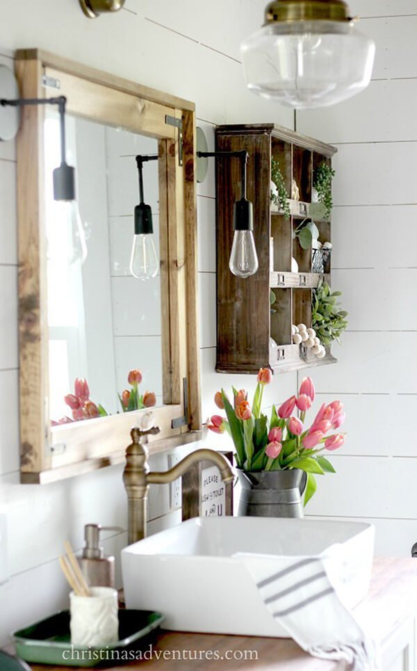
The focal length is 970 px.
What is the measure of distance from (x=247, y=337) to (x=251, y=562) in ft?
3.23

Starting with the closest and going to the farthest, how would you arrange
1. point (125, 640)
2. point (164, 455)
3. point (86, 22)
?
point (125, 640)
point (86, 22)
point (164, 455)

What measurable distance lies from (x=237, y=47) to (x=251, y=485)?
3.98 feet

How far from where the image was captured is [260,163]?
2.56 metres

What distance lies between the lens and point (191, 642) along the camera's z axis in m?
1.70

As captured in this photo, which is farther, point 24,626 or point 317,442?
point 317,442

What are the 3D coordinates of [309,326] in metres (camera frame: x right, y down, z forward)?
(0.31, -0.03, 2.95)

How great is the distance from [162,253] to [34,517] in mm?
720

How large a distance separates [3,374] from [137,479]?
40 cm

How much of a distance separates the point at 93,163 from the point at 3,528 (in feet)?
2.43

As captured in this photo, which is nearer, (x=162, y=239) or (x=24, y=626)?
(x=24, y=626)

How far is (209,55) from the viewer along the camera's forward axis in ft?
8.28

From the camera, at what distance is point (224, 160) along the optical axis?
8.43 ft

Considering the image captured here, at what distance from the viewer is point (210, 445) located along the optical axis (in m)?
2.57

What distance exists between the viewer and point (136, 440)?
1.95 metres

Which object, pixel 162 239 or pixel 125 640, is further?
pixel 162 239

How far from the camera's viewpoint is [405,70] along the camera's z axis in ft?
10.3

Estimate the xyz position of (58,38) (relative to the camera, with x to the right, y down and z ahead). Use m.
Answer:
(-0.28, -0.55, 1.81)

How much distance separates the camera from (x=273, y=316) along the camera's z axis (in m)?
2.74

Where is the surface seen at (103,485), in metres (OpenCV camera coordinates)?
(-0.22, 0.31, 2.02)

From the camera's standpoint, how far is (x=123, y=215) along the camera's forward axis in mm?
2061

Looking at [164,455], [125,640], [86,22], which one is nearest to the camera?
[125,640]

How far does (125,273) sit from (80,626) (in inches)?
31.1
